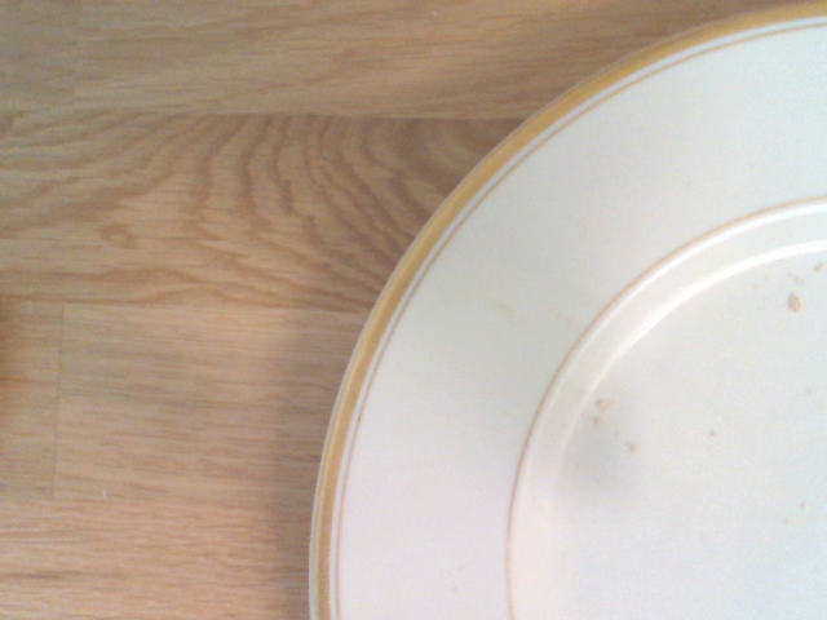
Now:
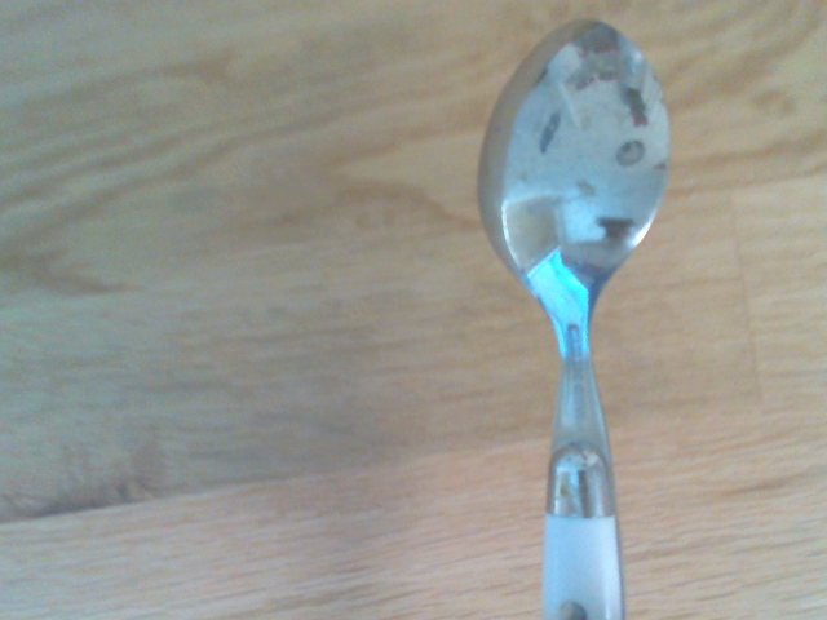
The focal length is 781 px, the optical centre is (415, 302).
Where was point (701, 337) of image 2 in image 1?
[12, 431]
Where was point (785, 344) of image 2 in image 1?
[84, 451]
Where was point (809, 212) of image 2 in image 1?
[130, 337]
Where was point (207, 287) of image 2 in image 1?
out of view
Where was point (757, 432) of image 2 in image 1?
[44, 525]
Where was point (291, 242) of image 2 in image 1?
out of view
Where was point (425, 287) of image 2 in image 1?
out of view
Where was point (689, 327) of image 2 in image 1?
[3, 419]
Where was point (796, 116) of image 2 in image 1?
[135, 249]
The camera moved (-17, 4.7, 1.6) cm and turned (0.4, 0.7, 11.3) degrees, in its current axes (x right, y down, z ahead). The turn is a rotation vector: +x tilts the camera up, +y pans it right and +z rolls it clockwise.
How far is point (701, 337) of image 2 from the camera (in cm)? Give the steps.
Same point in image 1: (12, 431)
Lens distortion: small
Without the rotation = (12, 431) rotated by (-0.4, -0.7, -11.3) degrees = (33, 515)
Disparity in x = 33 - 701 = -668 px
Pixels from centre = 33 - 415 = -382 px
Depth = (focal length × move right - pixels from centre × move ahead) / disparity = (781 × (-17) - (-382) × 1.6) / (-668) = (-13277 - (-611.2)) / (-668) = -12665.8 / (-668) = 19.0 cm
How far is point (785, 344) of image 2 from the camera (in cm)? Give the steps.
Same point in image 1: (84, 451)
Lens distortion: small
Without the rotation = (84, 451) rotated by (-0.4, -0.7, -11.3) degrees = (109, 521)
Disparity in x = 109 - 785 = -676 px
Pixels from centre = 109 - 415 = -306 px
Depth = (focal length × move right - pixels from centre × move ahead) / disparity = (781 × (-17) - (-306) × 1.6) / (-676) = (-13277 - (-489.6)) / (-676) = -12787.4 / (-676) = 18.9 cm
